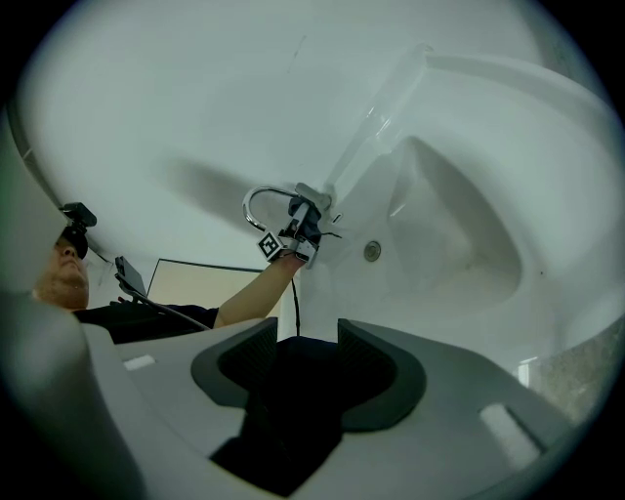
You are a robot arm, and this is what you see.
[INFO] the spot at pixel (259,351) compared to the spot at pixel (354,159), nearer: The spot at pixel (259,351).
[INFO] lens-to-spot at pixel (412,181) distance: 0.304 m.
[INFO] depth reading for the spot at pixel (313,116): 0.297 m.
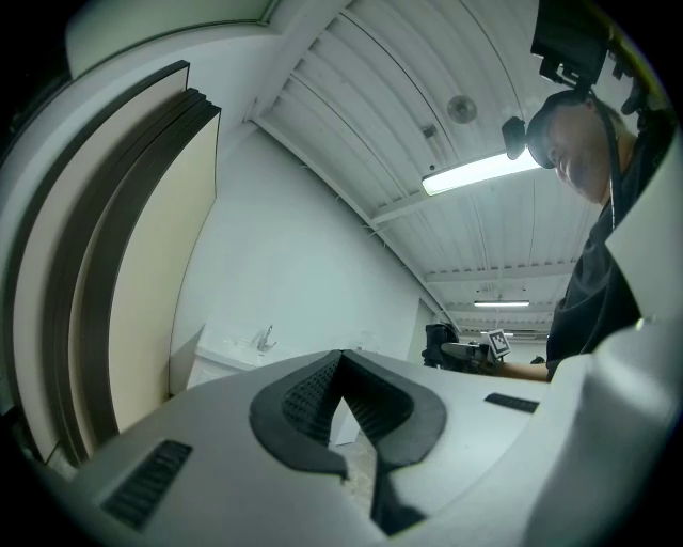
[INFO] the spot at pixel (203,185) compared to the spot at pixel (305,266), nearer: The spot at pixel (203,185).
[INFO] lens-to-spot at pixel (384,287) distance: 2.664 m.
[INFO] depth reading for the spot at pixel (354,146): 1.576 m.
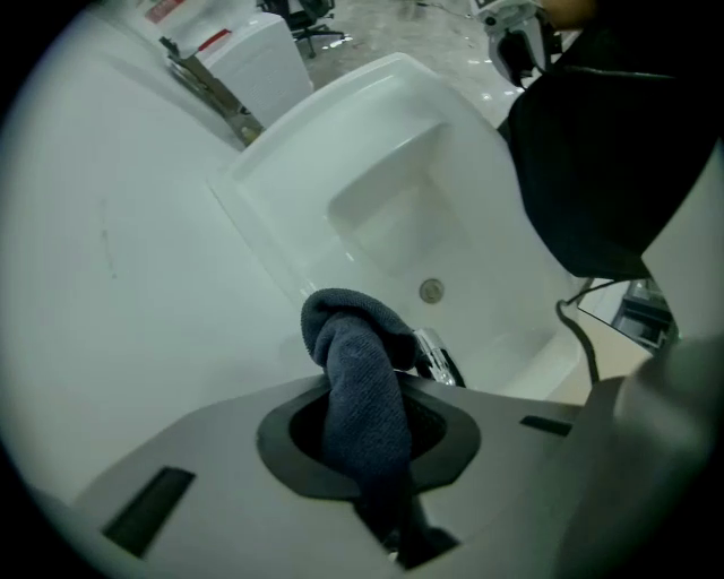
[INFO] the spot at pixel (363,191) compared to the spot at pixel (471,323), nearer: The spot at pixel (363,191).
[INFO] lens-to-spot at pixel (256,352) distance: 0.183 m.
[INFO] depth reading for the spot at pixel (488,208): 0.337 m.
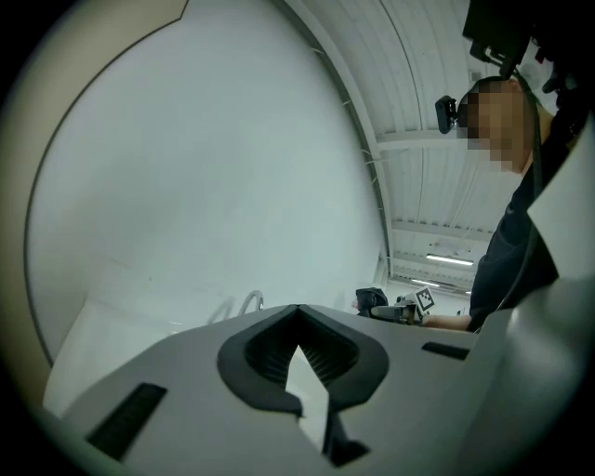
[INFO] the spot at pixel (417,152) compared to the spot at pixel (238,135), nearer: The spot at pixel (238,135).
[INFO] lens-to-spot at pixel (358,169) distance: 1.440 m.
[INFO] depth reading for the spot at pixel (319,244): 0.945 m.
